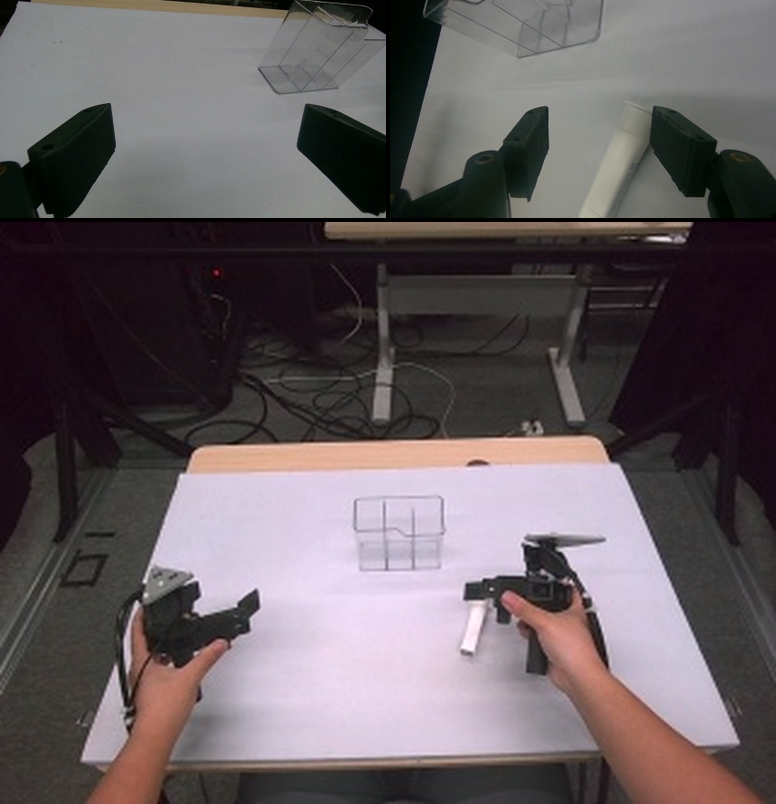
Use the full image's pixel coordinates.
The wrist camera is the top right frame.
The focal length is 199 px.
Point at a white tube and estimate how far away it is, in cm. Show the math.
Position in the image: (617, 167)
Endpoints: (604, 158), (635, 171)
Apparent span = √((635 − 604)² + (171 − 158)²) = 34 px
True span ≈ 2.5 cm
Distance = focal length × true span ÷ apparent span = 199 × 2.5 ÷ 34 = 14.6 cm
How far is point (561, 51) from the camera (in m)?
0.21
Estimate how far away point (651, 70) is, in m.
0.15
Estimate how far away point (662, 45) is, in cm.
14.8
